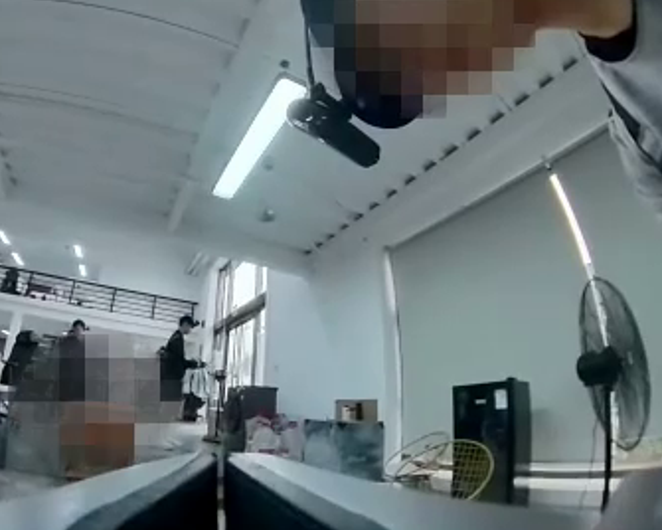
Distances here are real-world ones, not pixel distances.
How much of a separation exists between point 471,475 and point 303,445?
157.4 cm

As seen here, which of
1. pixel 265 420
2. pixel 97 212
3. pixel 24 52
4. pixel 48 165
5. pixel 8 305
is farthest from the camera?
pixel 8 305

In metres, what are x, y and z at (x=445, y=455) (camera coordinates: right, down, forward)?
(1.060, 1.517, 2.298)

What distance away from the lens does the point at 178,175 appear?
2472 millimetres

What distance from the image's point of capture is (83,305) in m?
4.826

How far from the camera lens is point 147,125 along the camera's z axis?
1.935m

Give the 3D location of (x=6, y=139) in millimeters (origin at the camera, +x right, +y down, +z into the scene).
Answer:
(-2628, -1272, 1500)

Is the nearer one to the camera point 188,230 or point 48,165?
point 48,165

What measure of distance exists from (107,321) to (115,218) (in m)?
3.829

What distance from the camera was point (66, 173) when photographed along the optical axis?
2.069m

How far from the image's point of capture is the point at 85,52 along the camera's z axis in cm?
128.1

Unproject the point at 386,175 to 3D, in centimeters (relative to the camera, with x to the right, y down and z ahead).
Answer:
(53.2, -82.9, 289.9)

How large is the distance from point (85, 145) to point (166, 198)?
986 millimetres

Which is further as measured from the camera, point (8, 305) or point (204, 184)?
point (8, 305)

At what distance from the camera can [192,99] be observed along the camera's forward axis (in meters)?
1.859

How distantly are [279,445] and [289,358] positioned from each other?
138.8cm

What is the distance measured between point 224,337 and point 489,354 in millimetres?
4697

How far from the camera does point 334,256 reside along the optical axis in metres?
3.837

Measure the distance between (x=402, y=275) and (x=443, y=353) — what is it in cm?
92.1

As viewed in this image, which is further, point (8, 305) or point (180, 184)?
point (8, 305)

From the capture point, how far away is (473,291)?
2726 mm

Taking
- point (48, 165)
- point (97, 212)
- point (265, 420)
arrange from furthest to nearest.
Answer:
point (265, 420) → point (97, 212) → point (48, 165)

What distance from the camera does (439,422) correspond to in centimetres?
259.4
